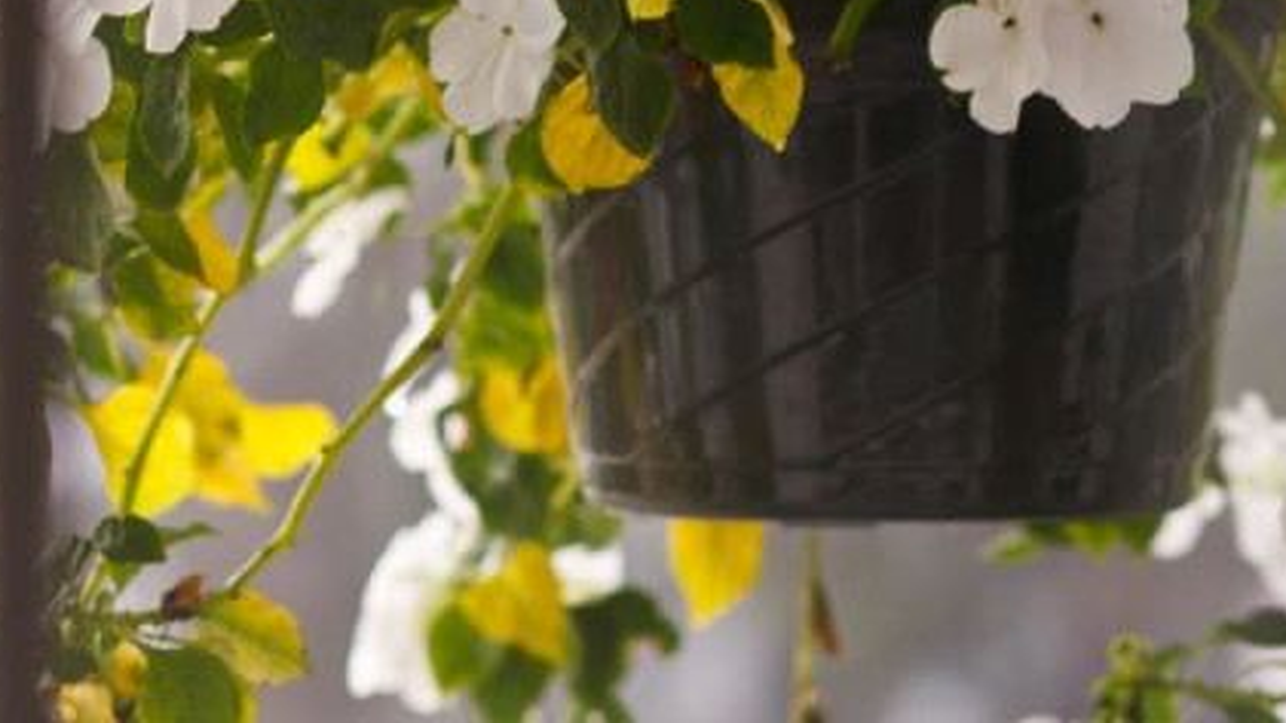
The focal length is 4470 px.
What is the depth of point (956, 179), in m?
1.351
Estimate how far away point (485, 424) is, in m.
1.612
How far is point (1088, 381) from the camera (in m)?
1.378
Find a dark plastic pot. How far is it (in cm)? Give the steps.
Pixel: (901, 301)
Edges: (564, 338), (1232, 264)
Size in the image = sqrt((1232 - 564)^2 + (338 - 264)^2) = 672 px
True size: about 20.5 cm
Distance = focal length * true size / size in the image = 4470 * 20.5 / 672 = 136.4 cm
